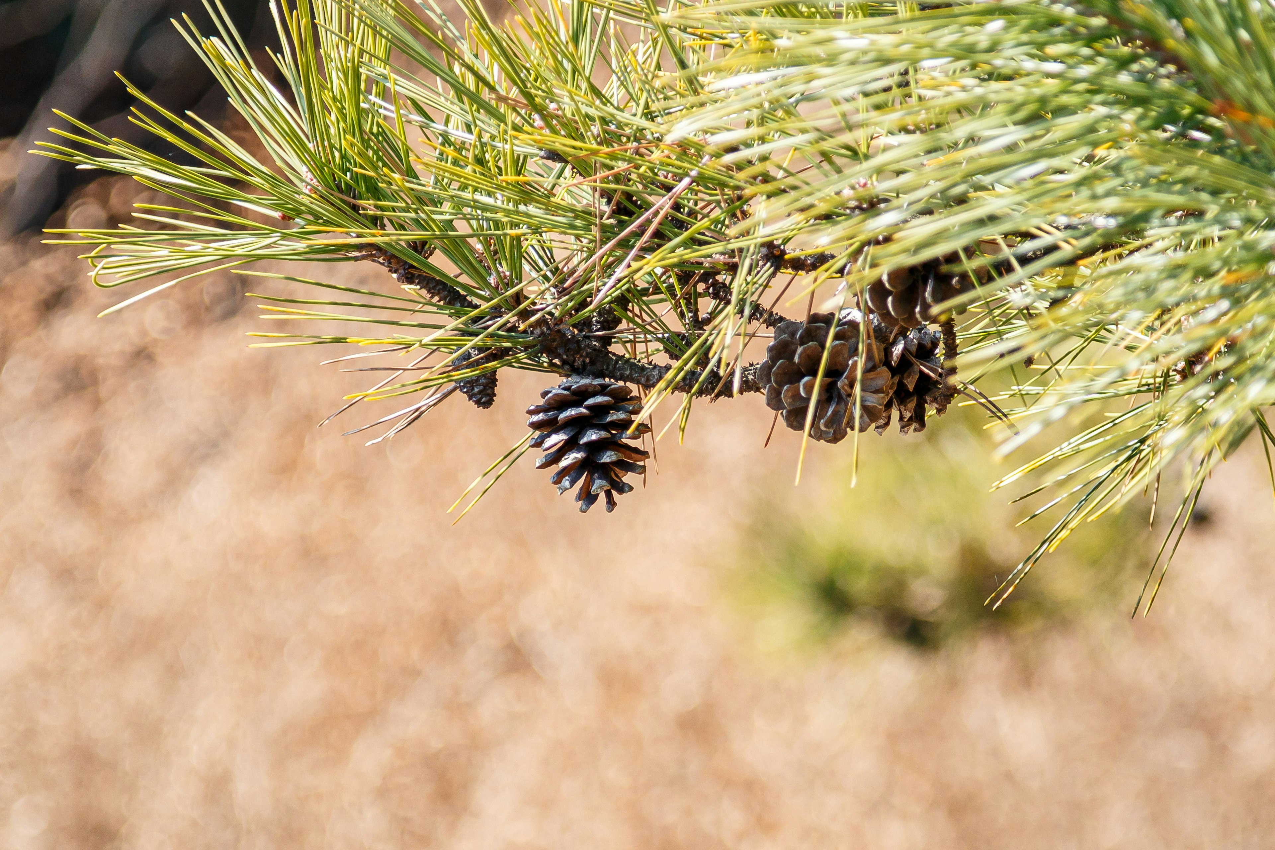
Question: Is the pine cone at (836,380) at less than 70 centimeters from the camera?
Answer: Yes.

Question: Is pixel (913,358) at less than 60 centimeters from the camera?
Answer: Yes.

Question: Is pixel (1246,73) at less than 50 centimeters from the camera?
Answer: Yes.

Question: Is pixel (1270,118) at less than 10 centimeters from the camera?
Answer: No.

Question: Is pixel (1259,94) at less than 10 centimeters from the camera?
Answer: No.

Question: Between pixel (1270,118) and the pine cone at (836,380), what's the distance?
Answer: Around 14.7 centimeters.

